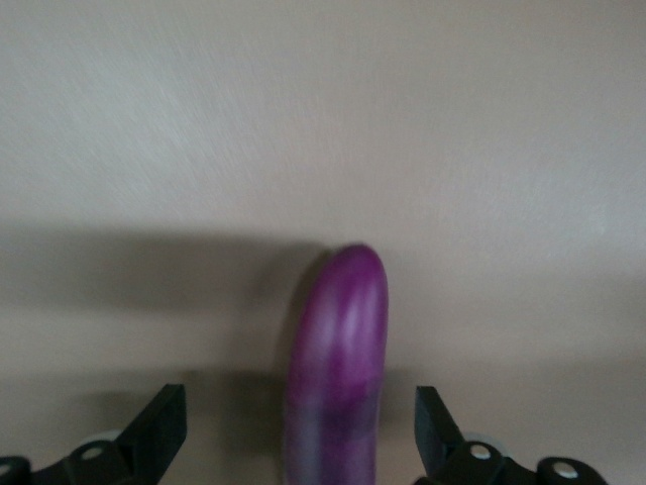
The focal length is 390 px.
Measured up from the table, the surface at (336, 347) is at 30 millimeters.
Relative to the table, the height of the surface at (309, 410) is 27 millimeters.
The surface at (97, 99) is 0 millimeters above the table.
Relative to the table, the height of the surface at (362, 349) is 31 millimeters.
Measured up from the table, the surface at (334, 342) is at 30 millimeters.
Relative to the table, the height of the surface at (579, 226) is 0 millimeters.
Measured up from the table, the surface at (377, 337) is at 28 millimeters.
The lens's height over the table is 164 millimeters.
